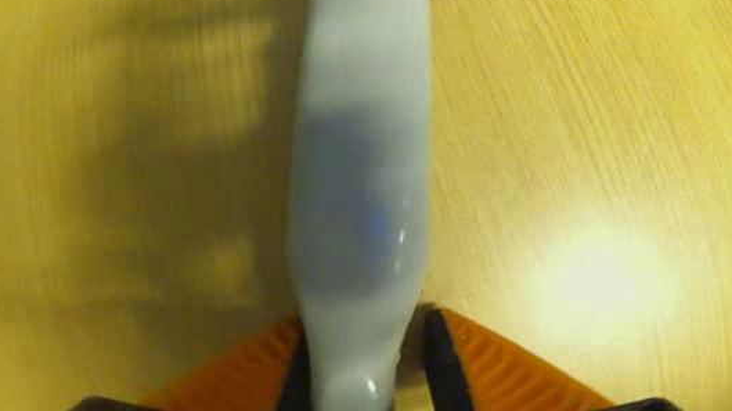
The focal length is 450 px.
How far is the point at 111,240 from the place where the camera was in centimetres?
15.9

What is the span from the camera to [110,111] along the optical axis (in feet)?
0.53

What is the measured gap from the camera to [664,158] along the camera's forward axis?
0.490ft

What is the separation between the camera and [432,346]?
0.13m

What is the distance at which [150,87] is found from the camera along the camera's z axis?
16.1cm

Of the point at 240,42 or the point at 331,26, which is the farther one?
the point at 240,42

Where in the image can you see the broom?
[359, 140]

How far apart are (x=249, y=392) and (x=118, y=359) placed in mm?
97

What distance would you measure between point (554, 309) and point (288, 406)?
0.339ft

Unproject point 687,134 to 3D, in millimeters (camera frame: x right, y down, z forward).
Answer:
(134, -26, 148)

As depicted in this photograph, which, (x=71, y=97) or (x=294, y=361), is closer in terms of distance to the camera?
(x=294, y=361)

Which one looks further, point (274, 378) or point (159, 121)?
point (159, 121)

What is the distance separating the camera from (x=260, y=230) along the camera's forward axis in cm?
15.6

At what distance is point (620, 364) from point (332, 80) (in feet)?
0.54

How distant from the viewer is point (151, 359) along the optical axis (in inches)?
6.12

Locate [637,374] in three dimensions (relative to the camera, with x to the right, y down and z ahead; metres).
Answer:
(0.110, 0.087, 0.149)

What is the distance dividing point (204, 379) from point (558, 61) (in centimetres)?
17.2

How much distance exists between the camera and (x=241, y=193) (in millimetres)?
157
